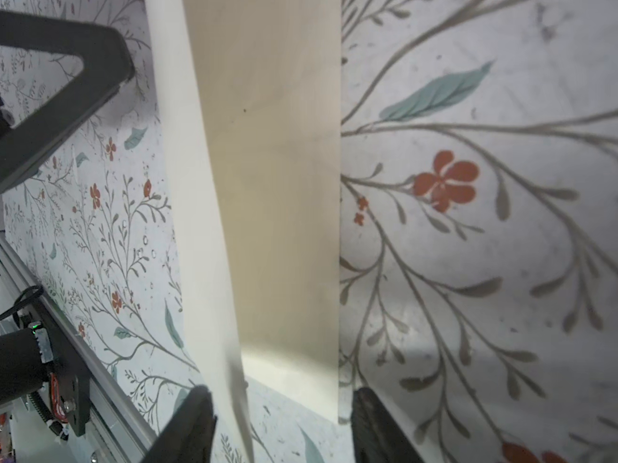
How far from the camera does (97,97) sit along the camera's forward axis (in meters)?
0.111

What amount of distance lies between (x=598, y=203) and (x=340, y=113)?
2.67 inches

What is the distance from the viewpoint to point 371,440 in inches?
3.06

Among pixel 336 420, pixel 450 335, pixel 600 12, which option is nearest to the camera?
pixel 600 12

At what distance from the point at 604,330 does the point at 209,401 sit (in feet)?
0.327

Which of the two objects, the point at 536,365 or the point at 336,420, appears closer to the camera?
the point at 536,365

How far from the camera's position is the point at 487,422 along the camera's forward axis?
90mm

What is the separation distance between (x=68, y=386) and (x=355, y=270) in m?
0.323

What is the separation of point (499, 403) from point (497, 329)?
1.9cm

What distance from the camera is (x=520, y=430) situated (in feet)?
0.280

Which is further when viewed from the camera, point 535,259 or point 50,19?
point 50,19

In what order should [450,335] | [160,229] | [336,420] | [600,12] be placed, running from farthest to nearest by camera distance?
[160,229], [336,420], [450,335], [600,12]

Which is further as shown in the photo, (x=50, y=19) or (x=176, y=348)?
(x=176, y=348)

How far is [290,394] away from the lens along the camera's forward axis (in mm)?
131

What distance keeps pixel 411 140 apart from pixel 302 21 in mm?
56

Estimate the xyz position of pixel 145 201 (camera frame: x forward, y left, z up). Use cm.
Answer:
(18.6, 10.1, 1.7)

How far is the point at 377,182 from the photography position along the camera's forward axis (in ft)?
0.328

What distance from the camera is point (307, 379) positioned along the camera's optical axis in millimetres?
125

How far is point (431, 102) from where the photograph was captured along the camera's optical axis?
89 mm

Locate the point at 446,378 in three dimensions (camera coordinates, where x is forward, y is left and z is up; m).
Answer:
(0.094, -0.039, -0.039)

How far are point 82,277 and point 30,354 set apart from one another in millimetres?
121

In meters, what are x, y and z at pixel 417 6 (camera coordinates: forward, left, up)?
(0.088, -0.029, 0.058)

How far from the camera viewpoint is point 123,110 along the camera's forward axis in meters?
0.192
